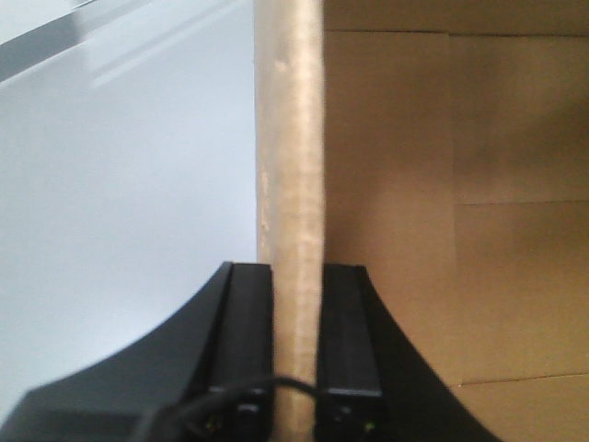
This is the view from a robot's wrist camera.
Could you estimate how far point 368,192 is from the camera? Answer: 32 centimeters
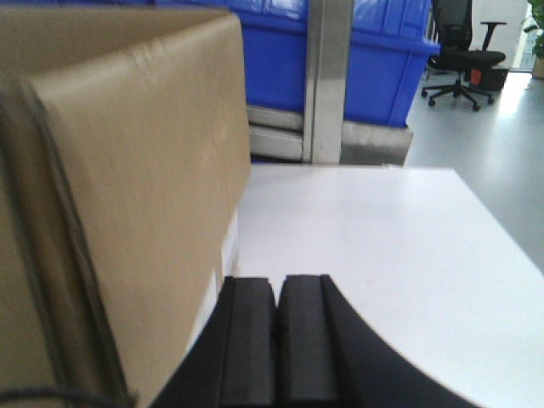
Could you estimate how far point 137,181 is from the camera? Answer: 14 centimeters
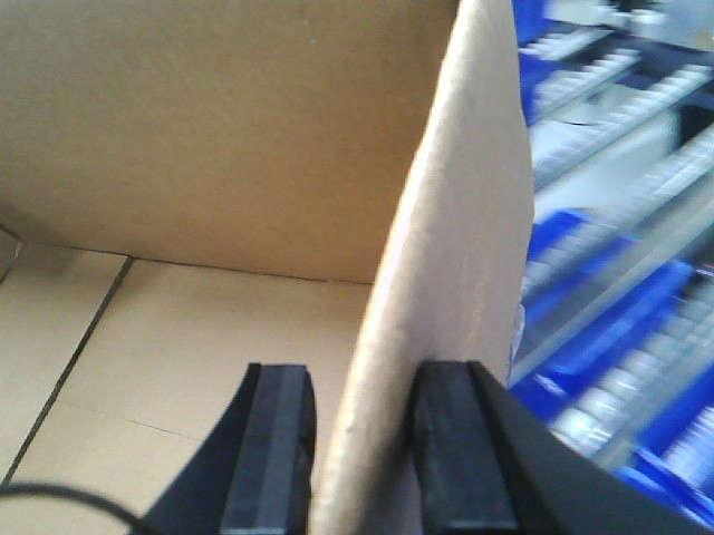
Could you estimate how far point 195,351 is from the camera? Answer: 37 centimeters
